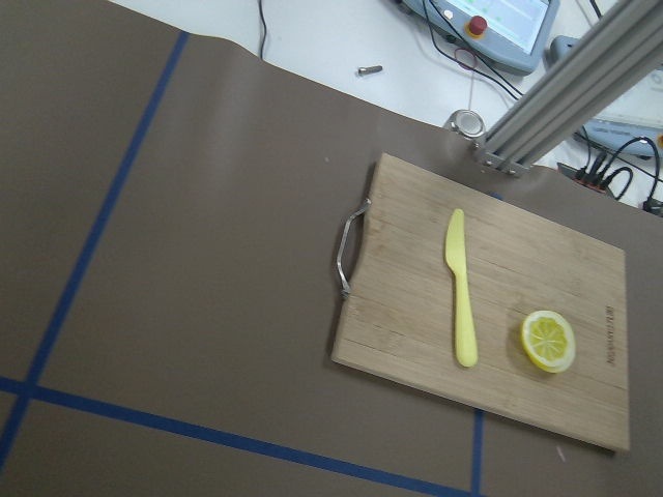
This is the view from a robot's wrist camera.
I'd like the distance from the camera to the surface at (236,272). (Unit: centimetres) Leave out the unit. 46.3
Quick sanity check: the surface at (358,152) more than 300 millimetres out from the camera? Yes.
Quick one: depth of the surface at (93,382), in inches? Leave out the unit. 15.6
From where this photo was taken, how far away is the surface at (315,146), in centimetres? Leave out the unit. 54.0
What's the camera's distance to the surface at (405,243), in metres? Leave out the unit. 0.510
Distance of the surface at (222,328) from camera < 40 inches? Yes.
